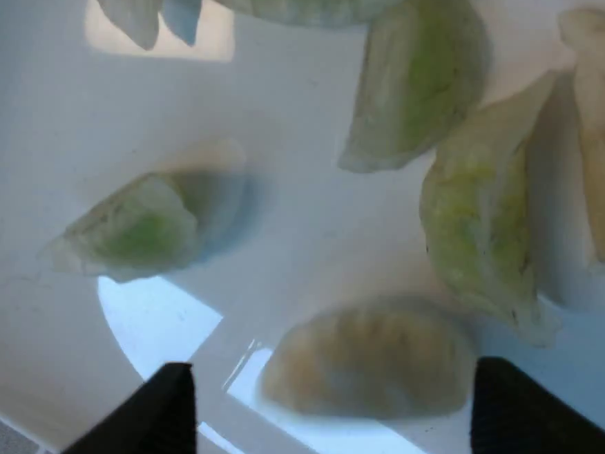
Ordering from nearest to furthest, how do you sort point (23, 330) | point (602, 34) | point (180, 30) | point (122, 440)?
point (122, 440)
point (602, 34)
point (180, 30)
point (23, 330)

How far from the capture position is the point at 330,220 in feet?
0.529

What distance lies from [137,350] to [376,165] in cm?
9.4

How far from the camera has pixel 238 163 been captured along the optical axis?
161mm

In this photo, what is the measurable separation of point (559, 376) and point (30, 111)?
0.155 meters

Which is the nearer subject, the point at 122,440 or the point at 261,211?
the point at 122,440

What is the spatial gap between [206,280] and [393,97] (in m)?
0.075

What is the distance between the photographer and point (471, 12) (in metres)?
0.136

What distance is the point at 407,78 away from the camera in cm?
13.2

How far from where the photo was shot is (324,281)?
0.547 feet

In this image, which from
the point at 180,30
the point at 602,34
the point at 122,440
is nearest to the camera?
the point at 122,440

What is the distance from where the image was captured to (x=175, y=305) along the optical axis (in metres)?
0.179

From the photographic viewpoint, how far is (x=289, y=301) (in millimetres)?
171

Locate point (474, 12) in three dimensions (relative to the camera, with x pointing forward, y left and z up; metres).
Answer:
(0.137, -0.037, 0.046)

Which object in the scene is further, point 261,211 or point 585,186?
point 261,211

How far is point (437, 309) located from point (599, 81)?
0.217 ft

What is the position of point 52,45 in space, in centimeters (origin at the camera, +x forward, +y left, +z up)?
(16.0, 6.4, 4.6)

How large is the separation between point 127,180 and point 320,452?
0.321 ft

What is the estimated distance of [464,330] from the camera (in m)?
0.162

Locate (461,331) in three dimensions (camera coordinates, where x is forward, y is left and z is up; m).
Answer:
(0.161, -0.041, -0.027)

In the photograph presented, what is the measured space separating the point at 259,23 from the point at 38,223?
3.42 inches

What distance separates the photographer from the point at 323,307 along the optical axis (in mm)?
169
